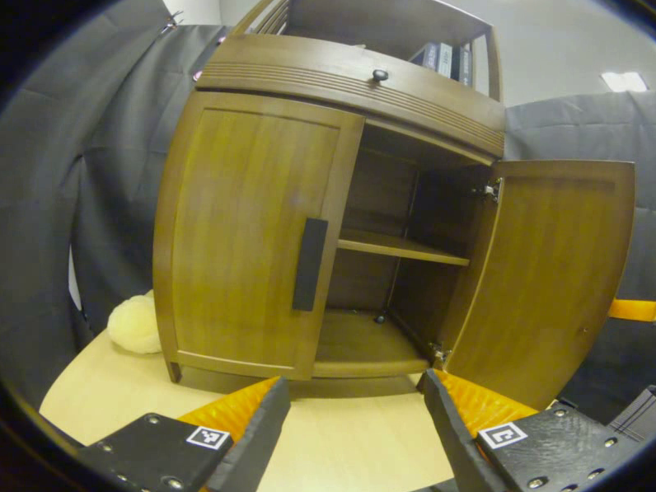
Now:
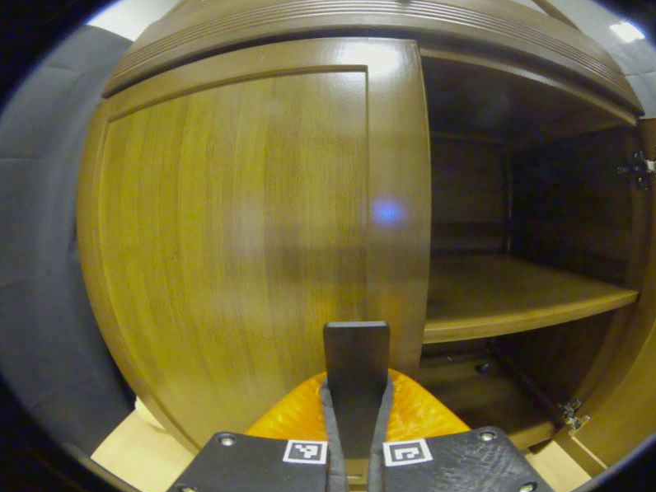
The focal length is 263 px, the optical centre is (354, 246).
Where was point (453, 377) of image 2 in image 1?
[357, 323]
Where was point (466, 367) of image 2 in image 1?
[367, 318]
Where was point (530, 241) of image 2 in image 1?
[418, 230]
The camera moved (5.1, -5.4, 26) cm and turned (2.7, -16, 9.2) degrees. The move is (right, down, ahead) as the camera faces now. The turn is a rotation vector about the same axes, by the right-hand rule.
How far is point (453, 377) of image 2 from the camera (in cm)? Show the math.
Same point in image 1: (357, 323)
Lens distortion: too large to triangulate
Estimated depth ~ 47.7 cm
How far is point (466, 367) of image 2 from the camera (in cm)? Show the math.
Same point in image 1: (367, 318)
Lens distortion: too large to triangulate
Estimated depth ~ 50.1 cm
